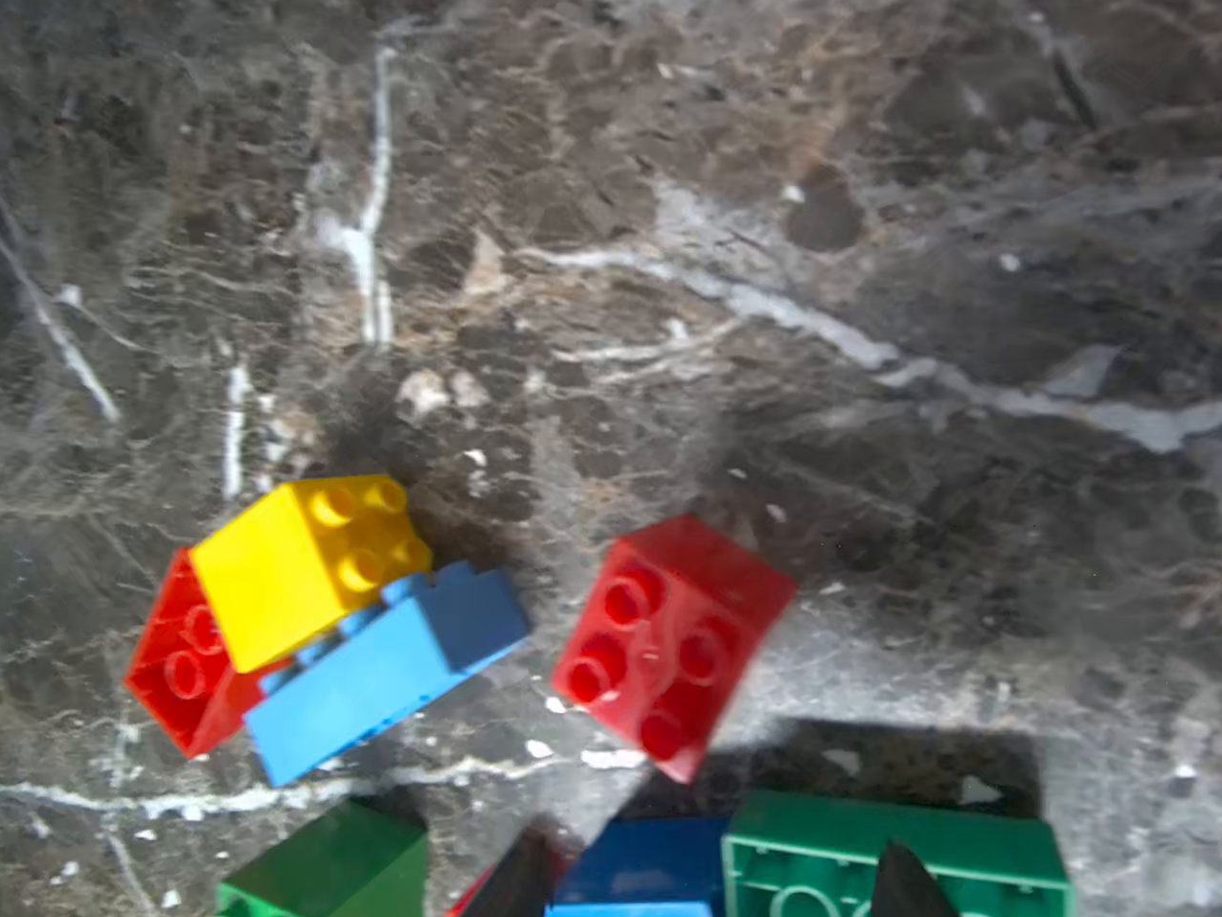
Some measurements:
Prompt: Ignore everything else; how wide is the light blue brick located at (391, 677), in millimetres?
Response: Probably around 22 millimetres.

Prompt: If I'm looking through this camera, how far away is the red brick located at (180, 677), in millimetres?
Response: Maybe 184 millimetres.

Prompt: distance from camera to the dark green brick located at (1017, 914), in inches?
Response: Estimated at 4.6 inches.

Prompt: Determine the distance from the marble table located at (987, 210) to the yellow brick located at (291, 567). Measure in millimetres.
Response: Roughly 169 millimetres in a straight line.

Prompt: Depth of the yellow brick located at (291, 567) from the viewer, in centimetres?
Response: About 15.1 centimetres.

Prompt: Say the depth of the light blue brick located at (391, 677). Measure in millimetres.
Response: Looks like 145 millimetres.

